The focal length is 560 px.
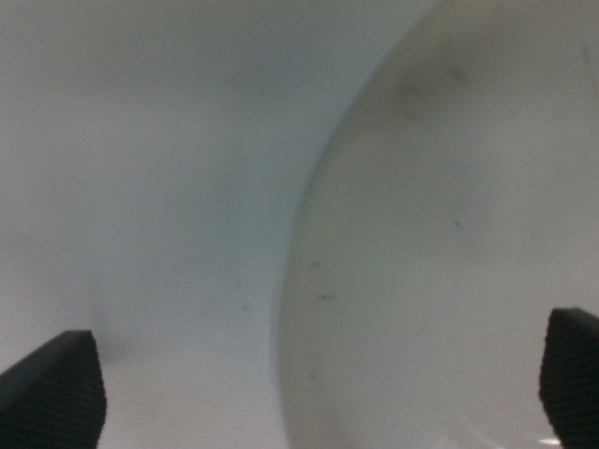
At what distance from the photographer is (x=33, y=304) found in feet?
0.433

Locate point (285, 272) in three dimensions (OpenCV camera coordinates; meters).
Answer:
(-0.004, 0.012, 0.139)

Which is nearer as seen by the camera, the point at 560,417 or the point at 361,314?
the point at 560,417

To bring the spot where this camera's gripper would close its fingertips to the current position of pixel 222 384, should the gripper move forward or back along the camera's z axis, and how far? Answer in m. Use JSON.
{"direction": "forward", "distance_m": 0.025}

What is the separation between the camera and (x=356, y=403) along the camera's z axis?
0.153 m

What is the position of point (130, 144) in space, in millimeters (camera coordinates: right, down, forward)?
(-38, -18, 128)

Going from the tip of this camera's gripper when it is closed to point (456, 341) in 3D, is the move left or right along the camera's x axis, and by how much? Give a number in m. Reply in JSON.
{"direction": "right", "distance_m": 0.039}

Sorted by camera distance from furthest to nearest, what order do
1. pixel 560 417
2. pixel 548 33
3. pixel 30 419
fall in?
pixel 548 33 → pixel 560 417 → pixel 30 419

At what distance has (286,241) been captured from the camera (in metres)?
0.137

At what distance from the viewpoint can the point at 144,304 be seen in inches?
5.38

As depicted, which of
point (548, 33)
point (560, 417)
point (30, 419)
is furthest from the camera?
point (548, 33)

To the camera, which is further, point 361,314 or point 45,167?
point 361,314

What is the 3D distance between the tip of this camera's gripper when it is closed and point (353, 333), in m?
0.030

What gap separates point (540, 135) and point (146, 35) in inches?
3.83

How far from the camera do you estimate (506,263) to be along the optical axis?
0.496 feet

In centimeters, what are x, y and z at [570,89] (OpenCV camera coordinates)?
(6.7, -3.3, 14.1)

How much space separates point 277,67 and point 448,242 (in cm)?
6.2

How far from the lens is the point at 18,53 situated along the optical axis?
12.0 centimetres

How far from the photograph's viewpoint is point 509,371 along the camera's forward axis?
0.520ft

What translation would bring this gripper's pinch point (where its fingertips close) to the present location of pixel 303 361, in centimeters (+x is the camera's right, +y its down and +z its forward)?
(-0.2, 0.4, 2.5)

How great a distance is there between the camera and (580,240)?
154 millimetres

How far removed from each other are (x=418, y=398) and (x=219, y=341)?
2.26 inches

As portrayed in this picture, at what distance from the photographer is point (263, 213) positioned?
0.445 ft

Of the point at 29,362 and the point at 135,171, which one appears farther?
the point at 135,171

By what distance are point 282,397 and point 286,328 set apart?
19mm

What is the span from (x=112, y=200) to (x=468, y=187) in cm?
8.6
